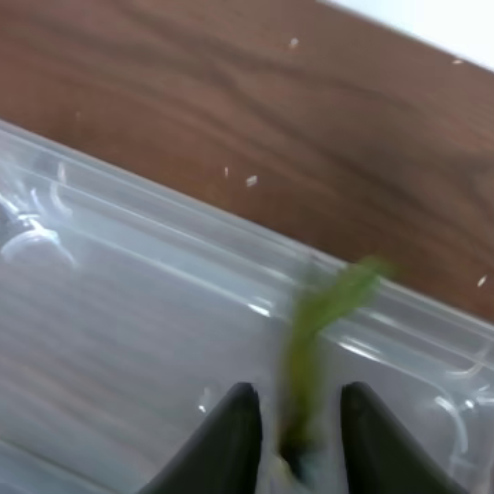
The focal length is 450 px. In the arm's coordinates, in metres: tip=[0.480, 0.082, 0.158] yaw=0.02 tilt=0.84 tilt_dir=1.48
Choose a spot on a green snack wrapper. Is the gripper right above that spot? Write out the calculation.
Green snack wrapper: pixel (323, 323)
Going straight down, the gripper lands at: (257, 415)
Gap right in the picture: about 0.036 m
Gap up in the picture: about 0.051 m
Picture right, in the arm's axes = (cos(yaw), sin(yaw)) = (cos(0.02), sin(0.02)) = (1.000, 0.020)
Picture up, in the arm's axes = (-sin(yaw), cos(yaw)) = (-0.020, 1.000)
Move = gap right * picture right + gap up * picture up = 0.036 * (1.000, 0.020) + 0.051 * (-0.020, 1.000) = (0.035, 0.052) m
Goal = tip + move = (0.480, 0.082) + (0.035, 0.052) = (0.515, 0.134) m
Length of the move = sqrt(0.035^2 + 0.052^2) = 0.063 m
Lined up (within 0.02 m)? 0.063 >= 0.02, so no
